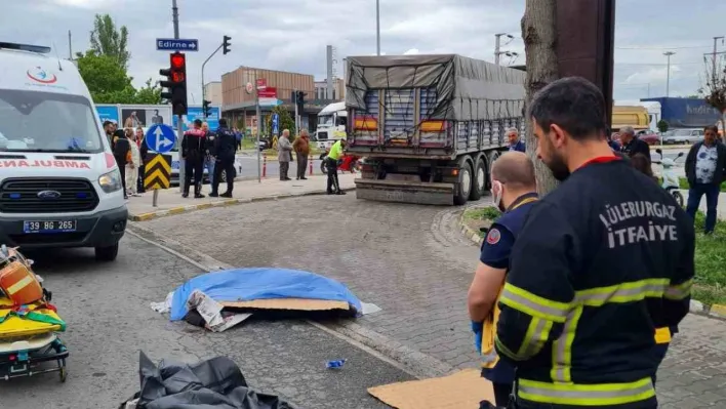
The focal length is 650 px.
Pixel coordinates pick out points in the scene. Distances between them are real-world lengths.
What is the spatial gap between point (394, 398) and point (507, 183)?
6.96 feet

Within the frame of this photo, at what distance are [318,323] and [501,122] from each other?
14335mm

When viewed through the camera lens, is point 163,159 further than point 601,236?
Yes

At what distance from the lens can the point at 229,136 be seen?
54.1 ft

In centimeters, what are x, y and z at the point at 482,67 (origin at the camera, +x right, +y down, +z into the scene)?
(318, -366, 1741)

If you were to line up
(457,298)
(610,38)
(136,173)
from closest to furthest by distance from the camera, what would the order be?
(610,38), (457,298), (136,173)

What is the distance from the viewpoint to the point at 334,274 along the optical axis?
8609 millimetres

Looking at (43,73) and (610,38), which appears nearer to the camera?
(610,38)

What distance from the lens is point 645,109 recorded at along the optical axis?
2243 inches

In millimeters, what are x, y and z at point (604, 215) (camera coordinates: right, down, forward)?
(691, 32, 1872)

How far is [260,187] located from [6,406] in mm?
16358

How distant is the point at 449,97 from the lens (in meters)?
15.2

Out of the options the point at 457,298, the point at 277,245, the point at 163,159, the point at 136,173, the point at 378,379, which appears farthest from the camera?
the point at 136,173

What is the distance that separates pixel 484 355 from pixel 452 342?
9.10ft

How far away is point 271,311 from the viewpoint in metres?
6.46

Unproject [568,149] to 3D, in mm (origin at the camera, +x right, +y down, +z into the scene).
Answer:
(635, -171, 2021)

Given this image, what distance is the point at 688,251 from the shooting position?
83.0 inches

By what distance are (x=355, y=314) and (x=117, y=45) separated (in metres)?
70.5

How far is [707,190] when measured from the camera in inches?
414

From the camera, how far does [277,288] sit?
6680mm

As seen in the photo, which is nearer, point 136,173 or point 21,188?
point 21,188

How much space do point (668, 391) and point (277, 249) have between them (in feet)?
21.5

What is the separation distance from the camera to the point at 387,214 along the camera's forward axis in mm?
14391
